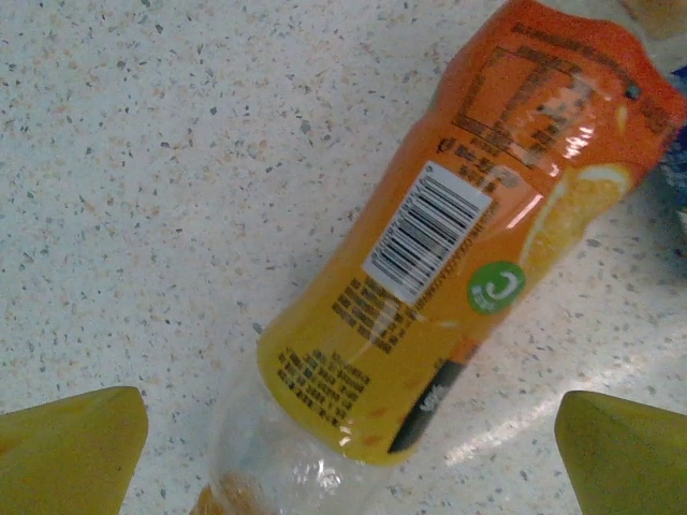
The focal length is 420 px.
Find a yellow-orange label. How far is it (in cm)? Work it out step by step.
Pixel: (552, 115)
Opposite edges: (294, 418), (623, 30)
Size in the image = √((623 − 294)² + (418 − 30)²) = 509 px
True size ≈ 12.1 cm
Distance = focal length × true size ÷ size in the image = 420 × 12.1 ÷ 509 = 10.0 cm
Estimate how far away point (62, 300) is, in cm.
19.0
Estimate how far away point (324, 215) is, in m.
0.167
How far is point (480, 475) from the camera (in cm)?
17.0
